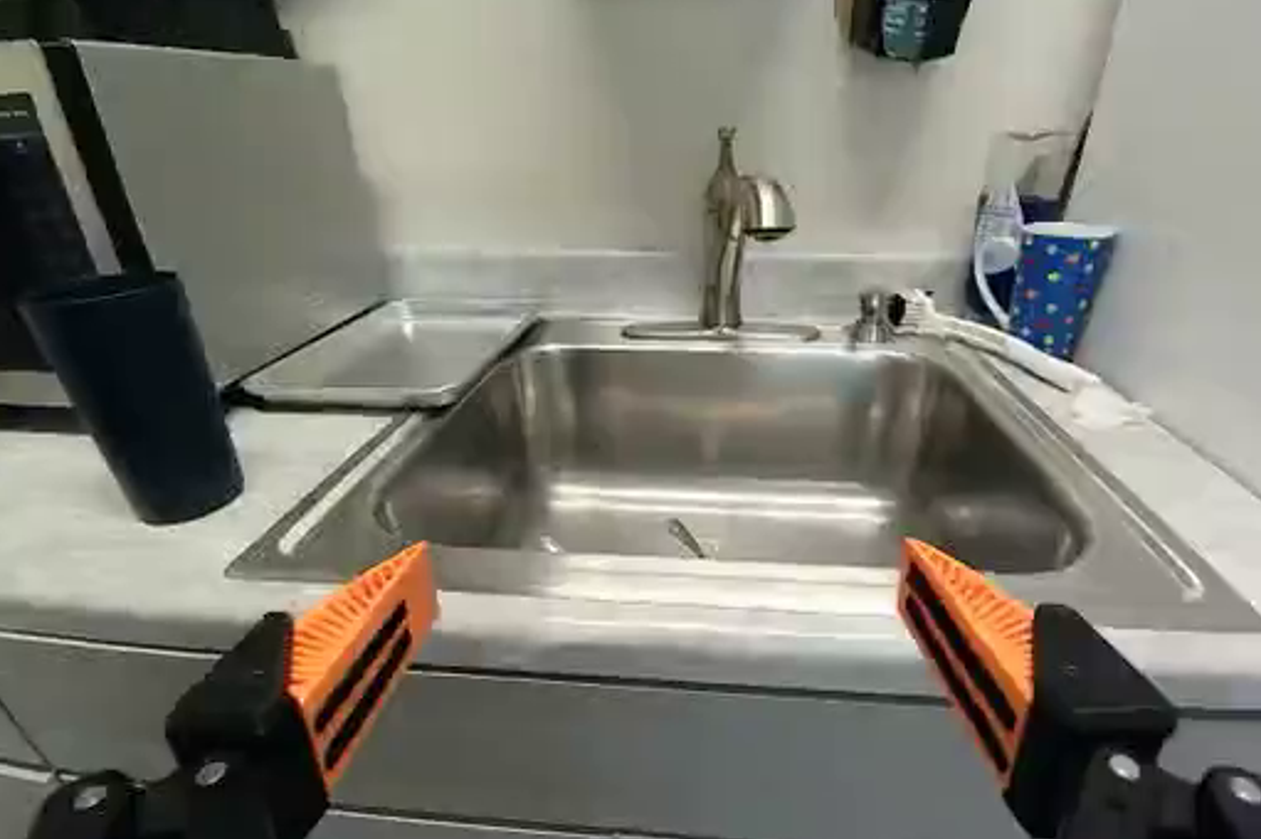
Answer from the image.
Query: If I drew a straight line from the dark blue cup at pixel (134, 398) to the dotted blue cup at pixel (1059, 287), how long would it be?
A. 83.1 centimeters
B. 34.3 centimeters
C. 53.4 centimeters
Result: A. 83.1 centimeters
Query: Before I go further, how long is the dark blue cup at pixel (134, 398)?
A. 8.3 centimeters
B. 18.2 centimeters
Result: B. 18.2 centimeters
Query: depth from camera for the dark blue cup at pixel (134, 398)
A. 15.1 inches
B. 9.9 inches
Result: A. 15.1 inches
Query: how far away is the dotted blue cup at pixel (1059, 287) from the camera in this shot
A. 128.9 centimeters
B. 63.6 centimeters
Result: B. 63.6 centimeters
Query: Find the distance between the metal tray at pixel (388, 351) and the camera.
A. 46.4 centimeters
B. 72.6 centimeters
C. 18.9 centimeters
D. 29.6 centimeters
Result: B. 72.6 centimeters
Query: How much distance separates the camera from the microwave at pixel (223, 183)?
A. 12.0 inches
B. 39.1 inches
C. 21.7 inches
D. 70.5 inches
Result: C. 21.7 inches
